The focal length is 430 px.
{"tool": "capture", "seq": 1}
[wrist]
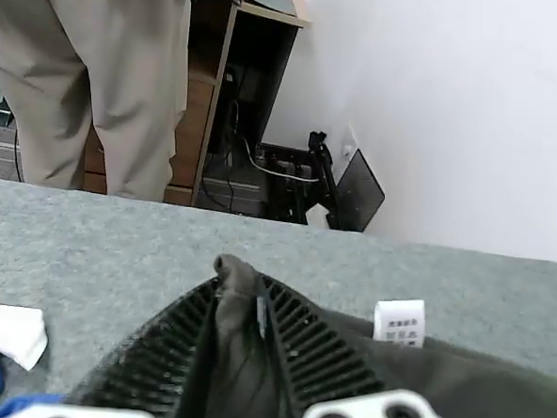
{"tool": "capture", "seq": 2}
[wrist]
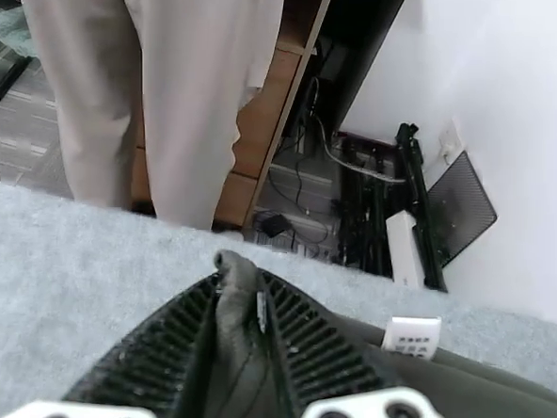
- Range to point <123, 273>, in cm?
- It's about 30.0 cm away.
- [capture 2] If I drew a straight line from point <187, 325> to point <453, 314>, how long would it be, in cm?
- They're about 28.8 cm apart.
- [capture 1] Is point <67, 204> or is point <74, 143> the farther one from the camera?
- I'd go with point <74, 143>.
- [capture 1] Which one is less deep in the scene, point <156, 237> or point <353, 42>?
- Point <156, 237>, it seems.
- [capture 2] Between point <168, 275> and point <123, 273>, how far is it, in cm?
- I get 3.2 cm.
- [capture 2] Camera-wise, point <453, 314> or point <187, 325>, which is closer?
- Point <187, 325>, I think.
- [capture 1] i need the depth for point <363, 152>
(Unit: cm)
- Somewhere near 126.4 cm.
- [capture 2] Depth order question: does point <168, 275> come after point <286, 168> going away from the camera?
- no
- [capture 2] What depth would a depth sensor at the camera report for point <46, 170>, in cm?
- I'd estimate 107.7 cm.
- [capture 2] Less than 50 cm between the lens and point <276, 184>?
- no
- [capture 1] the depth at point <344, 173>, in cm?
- That's 134.8 cm.
